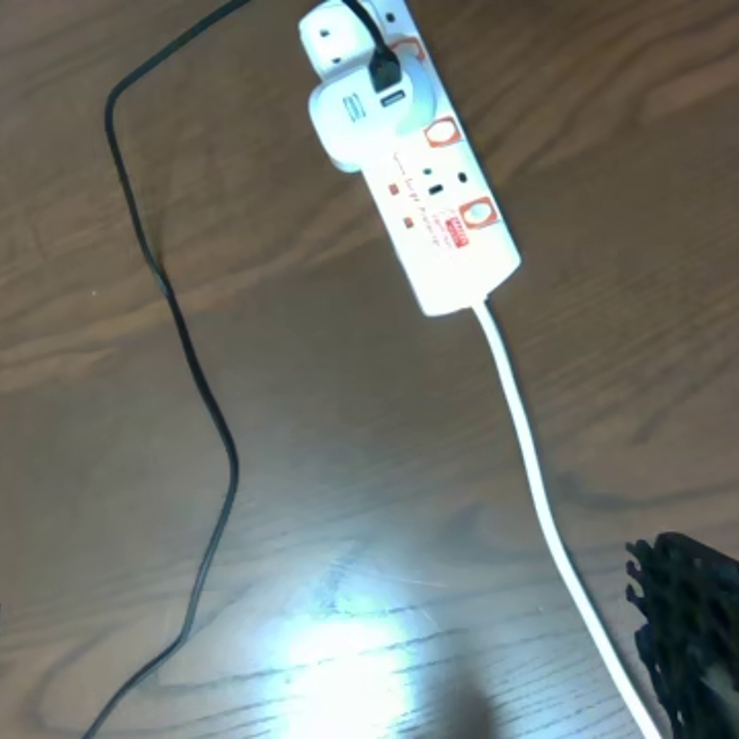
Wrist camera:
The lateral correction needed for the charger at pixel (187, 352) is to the left.
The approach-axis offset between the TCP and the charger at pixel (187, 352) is 345 millimetres.
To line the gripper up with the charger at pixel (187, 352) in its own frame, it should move 67 millimetres to the left and 108 millimetres down.
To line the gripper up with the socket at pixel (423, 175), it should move 82 millimetres to the right and 10 millimetres up.
